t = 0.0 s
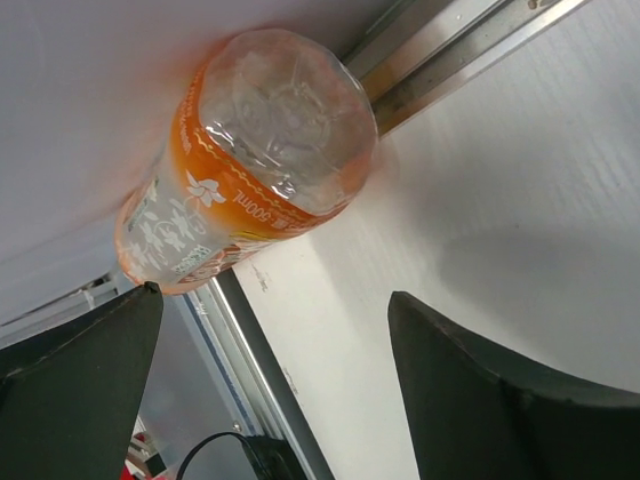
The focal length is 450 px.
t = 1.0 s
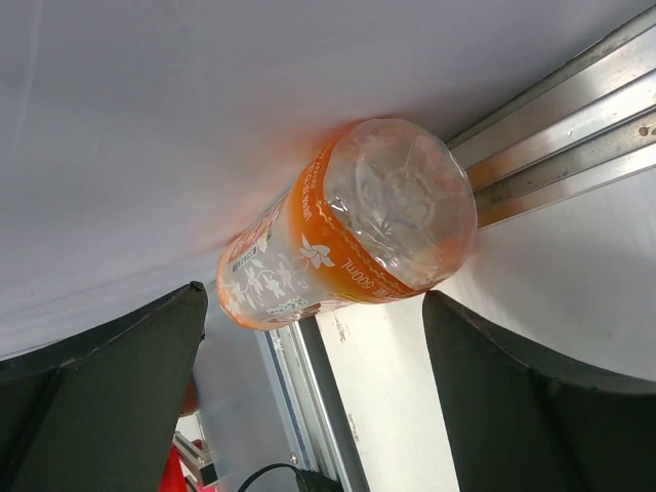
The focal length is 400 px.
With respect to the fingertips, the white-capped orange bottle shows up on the right side of the frame.
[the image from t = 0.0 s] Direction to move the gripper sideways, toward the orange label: left.
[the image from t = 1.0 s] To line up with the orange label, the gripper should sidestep right.
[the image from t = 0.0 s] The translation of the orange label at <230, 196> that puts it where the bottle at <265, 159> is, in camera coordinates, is 0.4 inches right, 0.4 inches up and 0.3 inches back.
